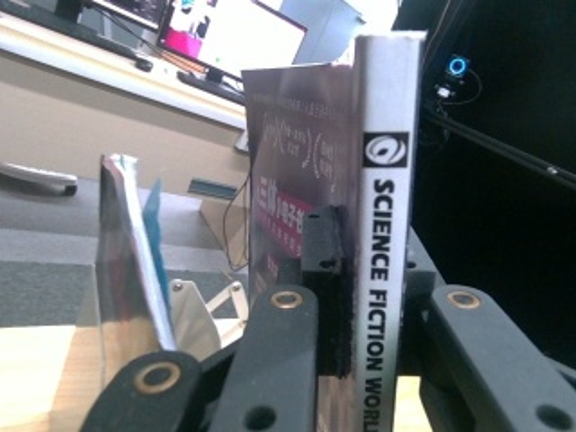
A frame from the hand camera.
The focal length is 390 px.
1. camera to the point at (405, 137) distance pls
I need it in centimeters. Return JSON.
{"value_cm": 6.0}
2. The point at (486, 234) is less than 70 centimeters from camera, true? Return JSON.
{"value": false}
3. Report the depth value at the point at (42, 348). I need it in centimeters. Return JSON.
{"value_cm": 44.2}
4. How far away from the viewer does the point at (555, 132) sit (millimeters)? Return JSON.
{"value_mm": 1183}
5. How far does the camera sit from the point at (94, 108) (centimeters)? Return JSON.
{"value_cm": 135.5}
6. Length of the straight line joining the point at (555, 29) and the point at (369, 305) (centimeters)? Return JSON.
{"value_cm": 158.3}
